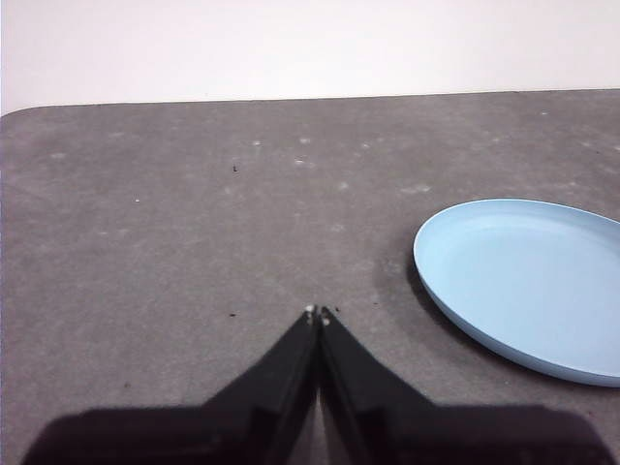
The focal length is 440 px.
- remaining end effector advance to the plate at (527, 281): 193 millimetres
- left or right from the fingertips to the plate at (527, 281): Right
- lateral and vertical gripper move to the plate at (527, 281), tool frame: 156 millimetres right; 79 millimetres down
